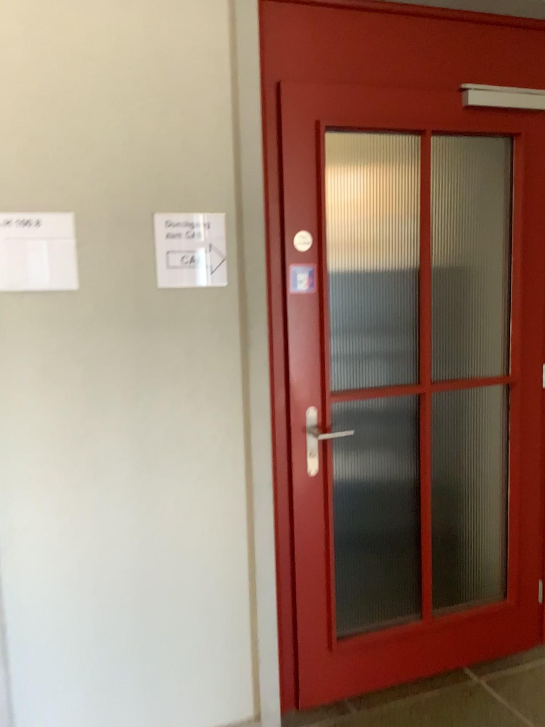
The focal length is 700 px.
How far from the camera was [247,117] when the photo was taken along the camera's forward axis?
2.06 m

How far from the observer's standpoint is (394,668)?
2.57m

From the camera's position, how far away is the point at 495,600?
2790mm

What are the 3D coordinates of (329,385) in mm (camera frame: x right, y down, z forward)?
(212, 80, 2604)

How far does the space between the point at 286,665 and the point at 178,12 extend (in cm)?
212

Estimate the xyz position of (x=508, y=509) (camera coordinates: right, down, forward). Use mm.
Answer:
(937, 577, 2759)

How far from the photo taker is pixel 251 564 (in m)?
2.28

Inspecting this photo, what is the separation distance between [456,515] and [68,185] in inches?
80.7

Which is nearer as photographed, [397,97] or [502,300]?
[397,97]

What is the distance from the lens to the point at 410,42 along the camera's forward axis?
2333mm

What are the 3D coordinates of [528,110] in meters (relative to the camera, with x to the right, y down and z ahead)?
(0.91, -0.90, 2.48)

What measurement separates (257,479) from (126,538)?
0.44 metres

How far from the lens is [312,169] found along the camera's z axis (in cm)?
223

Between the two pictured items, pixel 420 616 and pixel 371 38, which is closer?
pixel 371 38

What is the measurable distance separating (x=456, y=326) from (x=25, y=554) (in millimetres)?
1892

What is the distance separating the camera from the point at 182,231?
2.07 meters

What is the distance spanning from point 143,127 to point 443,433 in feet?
5.68

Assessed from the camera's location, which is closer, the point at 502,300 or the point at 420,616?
the point at 420,616

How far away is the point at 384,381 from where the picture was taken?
9.11 ft

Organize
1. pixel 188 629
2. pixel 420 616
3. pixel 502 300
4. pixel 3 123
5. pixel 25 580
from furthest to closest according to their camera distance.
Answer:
1. pixel 502 300
2. pixel 420 616
3. pixel 188 629
4. pixel 25 580
5. pixel 3 123

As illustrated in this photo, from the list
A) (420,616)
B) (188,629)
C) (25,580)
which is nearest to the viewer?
(25,580)

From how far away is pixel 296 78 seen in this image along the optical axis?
220 centimetres

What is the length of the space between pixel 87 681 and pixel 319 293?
1.40 meters
